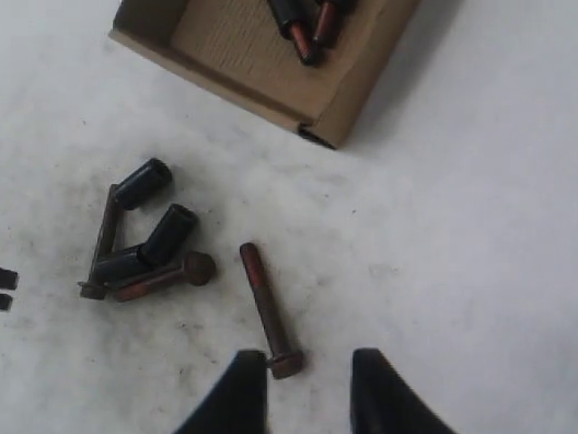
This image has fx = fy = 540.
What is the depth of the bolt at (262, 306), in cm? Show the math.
Real size ~ 7.2 cm
Opposite edges: (239, 252), (292, 375)
Size in the image = sqrt((292 - 239)**2 + (375 - 252)**2) = 134 px
Depth = focal length * real size / size in the image = 540 * 7.2 / 134 = 29.0 cm
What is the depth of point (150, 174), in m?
0.323
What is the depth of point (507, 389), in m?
0.232
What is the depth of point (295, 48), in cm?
30.3
